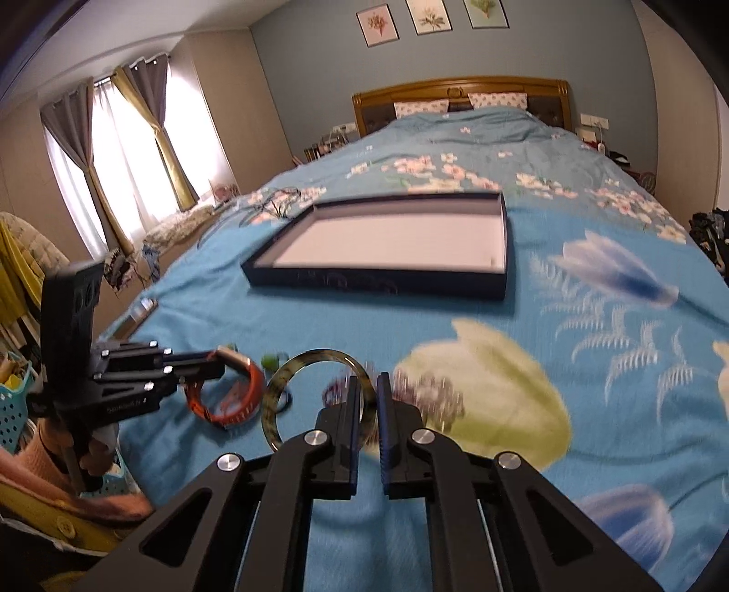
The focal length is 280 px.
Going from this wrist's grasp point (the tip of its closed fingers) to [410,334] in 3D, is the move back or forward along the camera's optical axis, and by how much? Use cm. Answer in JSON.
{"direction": "forward", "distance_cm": 8.3}

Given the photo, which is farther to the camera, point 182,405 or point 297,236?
point 297,236

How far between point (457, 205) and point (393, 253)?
12.6cm

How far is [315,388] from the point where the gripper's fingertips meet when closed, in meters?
0.078

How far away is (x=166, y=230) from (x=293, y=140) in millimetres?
1653

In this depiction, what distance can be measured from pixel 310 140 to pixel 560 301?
299.1cm

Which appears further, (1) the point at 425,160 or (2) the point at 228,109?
(2) the point at 228,109

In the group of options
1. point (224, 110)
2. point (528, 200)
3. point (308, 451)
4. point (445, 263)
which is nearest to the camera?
point (308, 451)

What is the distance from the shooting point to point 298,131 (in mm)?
2425

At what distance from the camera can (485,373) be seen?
0.169 m

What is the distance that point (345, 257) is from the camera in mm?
323

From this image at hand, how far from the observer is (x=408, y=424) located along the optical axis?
0.083m

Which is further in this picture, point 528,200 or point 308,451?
point 528,200

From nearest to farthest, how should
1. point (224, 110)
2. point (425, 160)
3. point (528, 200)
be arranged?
point (528, 200) → point (425, 160) → point (224, 110)

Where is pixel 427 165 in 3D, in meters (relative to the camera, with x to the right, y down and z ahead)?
(0.187, -0.457, 0.752)

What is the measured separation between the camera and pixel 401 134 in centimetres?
149.0

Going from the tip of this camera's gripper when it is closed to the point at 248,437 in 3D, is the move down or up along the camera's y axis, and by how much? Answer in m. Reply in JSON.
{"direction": "down", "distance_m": 0.051}

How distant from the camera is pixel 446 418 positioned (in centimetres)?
15.4

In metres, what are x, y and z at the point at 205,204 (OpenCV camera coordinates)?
(-1.504, -1.040, 2.170)

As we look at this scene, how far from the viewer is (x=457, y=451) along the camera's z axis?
6.6cm

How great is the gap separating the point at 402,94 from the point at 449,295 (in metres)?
2.320

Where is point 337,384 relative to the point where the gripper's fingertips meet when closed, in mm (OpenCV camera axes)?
(-21, 12, 65)

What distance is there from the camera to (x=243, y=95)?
1892mm

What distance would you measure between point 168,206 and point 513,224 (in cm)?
276.0

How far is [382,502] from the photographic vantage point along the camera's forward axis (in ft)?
0.409

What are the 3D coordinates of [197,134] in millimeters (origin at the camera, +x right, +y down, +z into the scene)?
(-1593, -1717, 1883)
